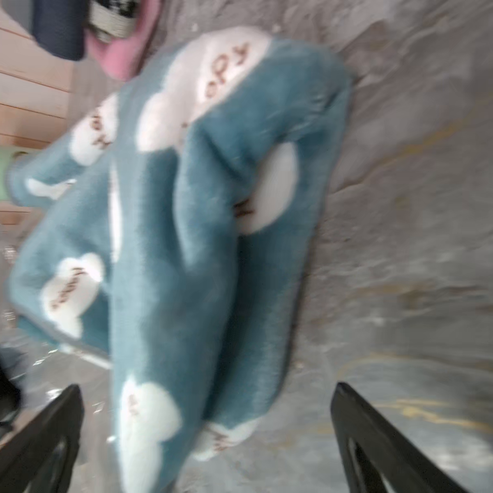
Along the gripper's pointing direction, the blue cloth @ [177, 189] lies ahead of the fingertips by 4.5 centimeters.
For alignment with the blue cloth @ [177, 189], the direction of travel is left.
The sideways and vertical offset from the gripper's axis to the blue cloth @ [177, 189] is 1.4 centimeters to the left and 5.7 centimeters up.
